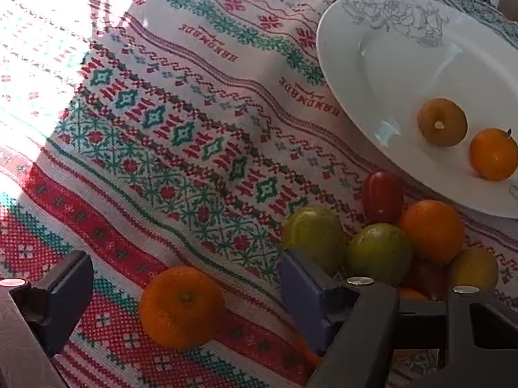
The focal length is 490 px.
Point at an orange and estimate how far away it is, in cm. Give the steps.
Position in the image: (181, 303)
Opposite edges: (139, 316), (223, 299)
Apparent size = sqrt((223 - 139)^2 + (316 - 299)^2) = 86 px
Real size: about 3.1 cm
Distance = focal length * real size / apparent size = 490 * 3.1 / 86 = 17.7 cm
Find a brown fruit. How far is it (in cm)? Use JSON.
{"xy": [442, 120], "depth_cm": 23.9}
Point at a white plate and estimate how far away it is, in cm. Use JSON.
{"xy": [391, 50], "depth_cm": 30.7}
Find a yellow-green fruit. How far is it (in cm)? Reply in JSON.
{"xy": [311, 232], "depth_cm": 19.2}
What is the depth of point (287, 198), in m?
0.23
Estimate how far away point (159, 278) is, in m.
0.17
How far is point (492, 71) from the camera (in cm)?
31.3
